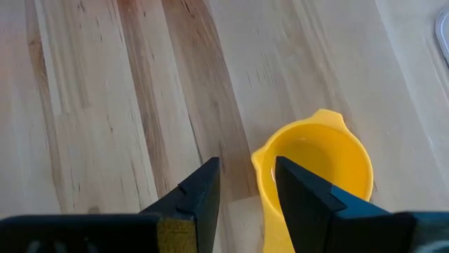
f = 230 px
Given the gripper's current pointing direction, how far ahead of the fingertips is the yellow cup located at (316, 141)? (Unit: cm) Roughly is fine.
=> Approx. 7 centimeters.
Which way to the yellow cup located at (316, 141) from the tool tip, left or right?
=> Right.
